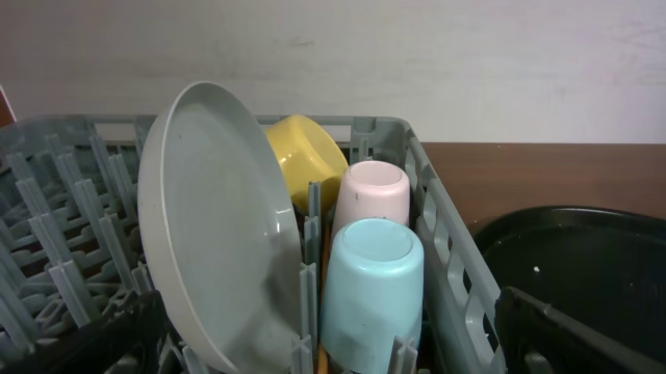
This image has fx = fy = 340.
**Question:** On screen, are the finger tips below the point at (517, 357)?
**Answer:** no

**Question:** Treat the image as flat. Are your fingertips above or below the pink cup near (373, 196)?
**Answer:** below

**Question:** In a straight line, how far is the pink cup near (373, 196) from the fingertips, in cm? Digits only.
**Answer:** 17.8

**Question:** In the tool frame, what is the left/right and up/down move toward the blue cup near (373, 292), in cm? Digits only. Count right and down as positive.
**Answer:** 2.4, 6.9

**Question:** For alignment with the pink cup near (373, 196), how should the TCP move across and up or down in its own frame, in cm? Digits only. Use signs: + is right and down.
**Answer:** 3.1, 5.2

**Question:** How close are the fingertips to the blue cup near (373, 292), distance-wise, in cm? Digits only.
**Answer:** 10.8

